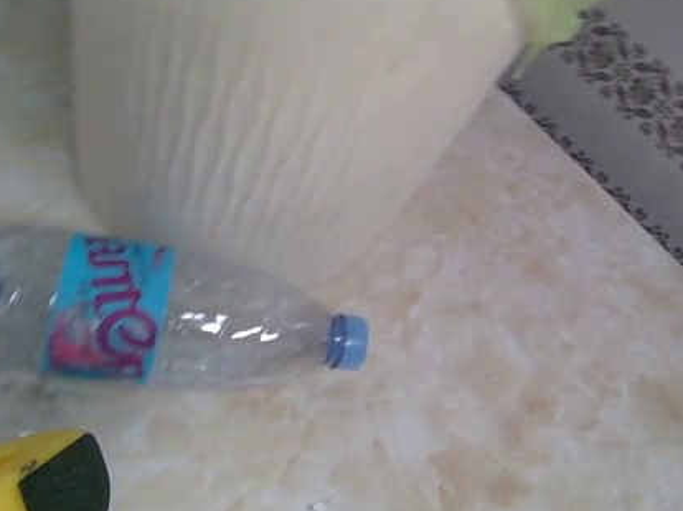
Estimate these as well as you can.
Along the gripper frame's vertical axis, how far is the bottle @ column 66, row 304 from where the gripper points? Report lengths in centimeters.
down by 8.4 cm
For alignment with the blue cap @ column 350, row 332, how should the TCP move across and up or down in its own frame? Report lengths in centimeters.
left by 4.3 cm, down by 14.2 cm
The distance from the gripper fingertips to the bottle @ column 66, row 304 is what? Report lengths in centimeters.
25.1 cm
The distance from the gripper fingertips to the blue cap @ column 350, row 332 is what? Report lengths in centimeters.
28.0 cm
